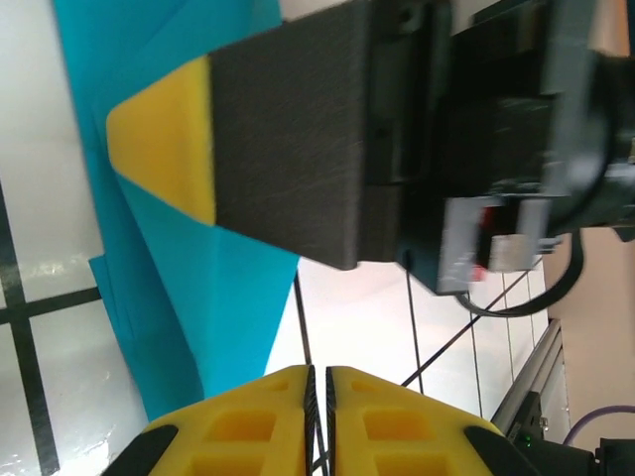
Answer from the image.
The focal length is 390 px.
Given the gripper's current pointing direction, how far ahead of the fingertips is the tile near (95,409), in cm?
0.8 centimeters
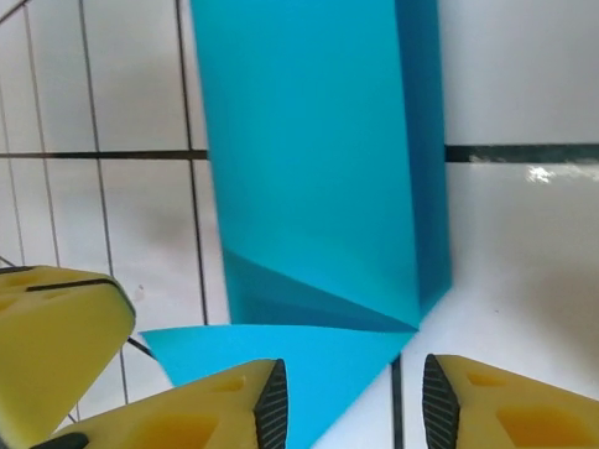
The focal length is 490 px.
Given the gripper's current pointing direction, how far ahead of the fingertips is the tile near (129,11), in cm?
15.9 centimeters
